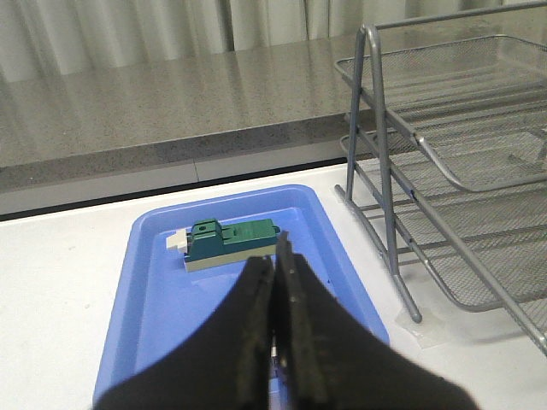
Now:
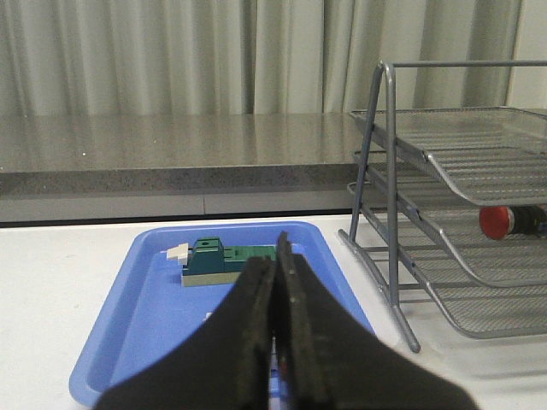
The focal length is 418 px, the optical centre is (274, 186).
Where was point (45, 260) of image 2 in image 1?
[49, 256]
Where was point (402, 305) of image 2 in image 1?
[401, 269]
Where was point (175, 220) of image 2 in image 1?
[170, 192]
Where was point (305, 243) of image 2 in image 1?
[303, 207]
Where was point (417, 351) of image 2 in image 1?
[419, 321]
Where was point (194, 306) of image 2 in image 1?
[201, 293]
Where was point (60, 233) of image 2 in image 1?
[58, 221]
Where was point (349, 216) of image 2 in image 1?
[345, 168]
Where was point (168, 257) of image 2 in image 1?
[168, 247]
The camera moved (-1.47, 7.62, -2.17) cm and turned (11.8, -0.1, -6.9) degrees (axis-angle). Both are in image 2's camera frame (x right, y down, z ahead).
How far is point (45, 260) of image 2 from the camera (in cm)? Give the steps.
In image 1: (49, 256)
Lens distortion: small
Without the rotation = (49, 256) rotated by (-11.8, 0.1, 6.9) degrees = (26, 319)
Shift in y = 319 - 260 = 59 px
Pixels from centre = 319 - 186 = 133 px
Depth = (focal length × move down - pixels from centre × move ahead) / shift = (418 × 7.62 - 133 × (-2.17)) / 59 = (3185.16 - (-288.61)) / 59 = 3473.77 / 59 = 58.9 cm
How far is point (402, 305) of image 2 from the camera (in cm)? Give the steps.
In image 1: (401, 269)
Lens distortion: small
Without the rotation = (401, 269) rotated by (-11.8, 0.1, 6.9) degrees = (394, 380)
Shift in y = 380 - 305 = 75 px
Pixels from centre = 380 - 186 = 194 px
Depth = (focal length × move down - pixels from centre × move ahead) / shift = (418 × 7.62 - 194 × (-2.17)) / 75 = (3185.16 - (-420.98)) / 75 = 3606.14 / 75 = 48.1 cm
